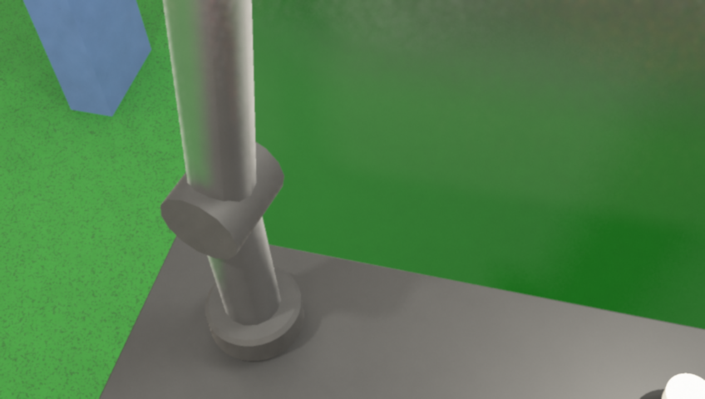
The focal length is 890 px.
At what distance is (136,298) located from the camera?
5.801ft

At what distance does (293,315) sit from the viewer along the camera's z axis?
78.6cm

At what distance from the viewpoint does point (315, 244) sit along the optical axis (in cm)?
120.5

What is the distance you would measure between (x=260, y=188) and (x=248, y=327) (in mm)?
171

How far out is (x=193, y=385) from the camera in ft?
2.583

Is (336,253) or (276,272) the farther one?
(336,253)

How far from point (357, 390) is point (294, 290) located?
0.104m

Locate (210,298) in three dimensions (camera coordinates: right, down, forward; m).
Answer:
(-0.127, 0.088, 0.801)

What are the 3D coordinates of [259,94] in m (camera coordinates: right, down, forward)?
(-0.103, -0.117, 0.994)

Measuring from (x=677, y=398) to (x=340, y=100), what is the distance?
1.658 ft

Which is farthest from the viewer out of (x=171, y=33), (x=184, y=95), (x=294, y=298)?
(x=294, y=298)

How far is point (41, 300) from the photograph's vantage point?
1.778 metres

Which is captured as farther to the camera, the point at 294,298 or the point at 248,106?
the point at 294,298

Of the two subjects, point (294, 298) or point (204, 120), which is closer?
point (204, 120)

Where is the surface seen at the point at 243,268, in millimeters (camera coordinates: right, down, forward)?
(-87, 55, 712)

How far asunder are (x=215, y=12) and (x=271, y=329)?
14.17 inches

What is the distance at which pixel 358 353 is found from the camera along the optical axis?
0.797 meters

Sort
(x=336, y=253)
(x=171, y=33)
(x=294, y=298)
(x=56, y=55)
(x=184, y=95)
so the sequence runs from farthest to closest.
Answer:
(x=56, y=55)
(x=336, y=253)
(x=294, y=298)
(x=184, y=95)
(x=171, y=33)

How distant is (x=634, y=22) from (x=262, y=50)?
1.230 ft

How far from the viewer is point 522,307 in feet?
2.680

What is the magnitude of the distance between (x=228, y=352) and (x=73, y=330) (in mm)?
1036

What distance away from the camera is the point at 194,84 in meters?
0.538

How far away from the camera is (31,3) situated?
6.051 ft
